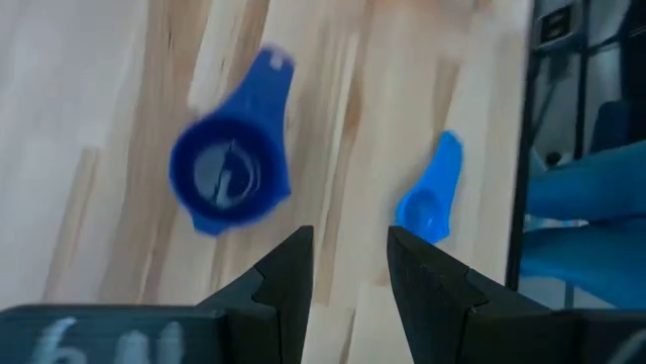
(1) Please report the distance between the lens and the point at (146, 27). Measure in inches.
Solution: Roughly 9.5 inches
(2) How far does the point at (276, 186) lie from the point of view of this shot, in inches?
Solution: Roughly 9.1 inches
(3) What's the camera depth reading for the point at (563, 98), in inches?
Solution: Roughly 70.4 inches
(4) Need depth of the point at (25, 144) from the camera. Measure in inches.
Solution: Roughly 8.3 inches
